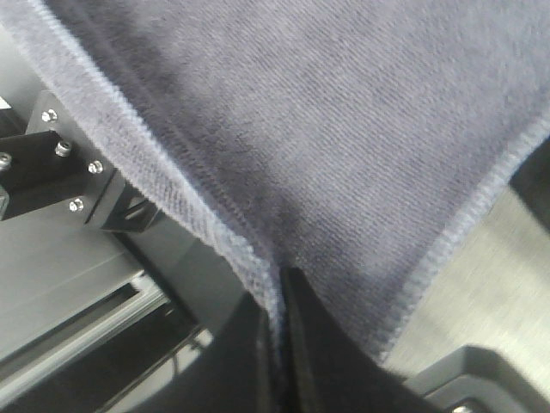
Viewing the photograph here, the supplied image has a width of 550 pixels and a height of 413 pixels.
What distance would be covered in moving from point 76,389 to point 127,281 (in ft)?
0.367

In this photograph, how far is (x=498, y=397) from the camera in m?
0.219

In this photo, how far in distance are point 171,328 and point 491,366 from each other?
0.260m

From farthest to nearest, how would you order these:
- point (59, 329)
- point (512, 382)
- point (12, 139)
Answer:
point (59, 329) > point (12, 139) > point (512, 382)

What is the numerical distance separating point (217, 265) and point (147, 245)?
8.1 cm

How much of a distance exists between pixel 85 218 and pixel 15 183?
6.8cm

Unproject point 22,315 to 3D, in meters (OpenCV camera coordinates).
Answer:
(-0.191, 0.093, 0.328)

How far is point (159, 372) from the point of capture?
37.2cm

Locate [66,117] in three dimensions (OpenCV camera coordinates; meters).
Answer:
(-0.143, -0.051, 0.297)

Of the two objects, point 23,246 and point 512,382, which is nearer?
point 512,382

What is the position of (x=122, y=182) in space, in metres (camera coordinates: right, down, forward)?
(-0.105, -0.006, 0.298)

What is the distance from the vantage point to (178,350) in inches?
15.12

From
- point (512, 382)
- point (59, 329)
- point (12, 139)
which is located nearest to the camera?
point (512, 382)

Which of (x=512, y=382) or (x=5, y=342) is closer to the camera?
(x=512, y=382)

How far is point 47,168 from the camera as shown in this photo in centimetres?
28.5

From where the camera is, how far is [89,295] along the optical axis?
372 mm

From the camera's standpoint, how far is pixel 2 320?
1.040 feet

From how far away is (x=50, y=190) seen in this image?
0.926ft

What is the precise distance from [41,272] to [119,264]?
2.64 inches

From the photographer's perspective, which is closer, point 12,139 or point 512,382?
point 512,382

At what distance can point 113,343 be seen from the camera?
34.7 cm

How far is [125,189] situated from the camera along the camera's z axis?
30.4cm

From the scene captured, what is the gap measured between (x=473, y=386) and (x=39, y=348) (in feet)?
0.971
